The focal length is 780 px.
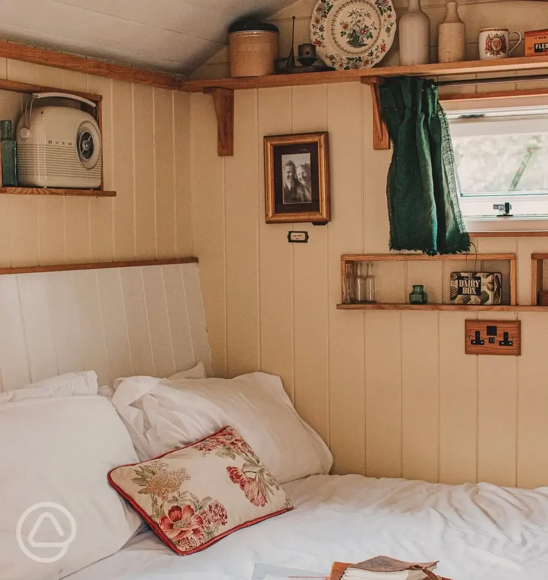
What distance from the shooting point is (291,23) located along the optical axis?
3.03 meters

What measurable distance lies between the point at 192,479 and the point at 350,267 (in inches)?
44.7

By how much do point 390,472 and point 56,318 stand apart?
4.52ft

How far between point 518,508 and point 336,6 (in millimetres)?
1871

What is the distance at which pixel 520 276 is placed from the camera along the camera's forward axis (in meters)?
2.76

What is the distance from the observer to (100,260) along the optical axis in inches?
108

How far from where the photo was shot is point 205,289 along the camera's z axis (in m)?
3.23

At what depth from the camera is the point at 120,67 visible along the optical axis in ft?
9.03

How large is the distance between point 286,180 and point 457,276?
0.75m

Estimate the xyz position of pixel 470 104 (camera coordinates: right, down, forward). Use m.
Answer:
(0.71, -0.67, 2.79)

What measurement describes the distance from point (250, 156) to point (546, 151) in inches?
44.1

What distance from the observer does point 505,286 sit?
2809 mm

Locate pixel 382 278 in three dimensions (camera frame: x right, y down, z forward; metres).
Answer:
(0.41, -0.04, 2.96)

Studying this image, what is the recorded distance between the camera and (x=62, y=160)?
8.06 ft

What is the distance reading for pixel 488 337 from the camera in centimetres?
280

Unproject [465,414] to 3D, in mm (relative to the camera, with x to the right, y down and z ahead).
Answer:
(703, 458, 2854)

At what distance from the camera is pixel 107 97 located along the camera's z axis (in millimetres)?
2768

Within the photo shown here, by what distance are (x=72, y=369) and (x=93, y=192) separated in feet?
1.93
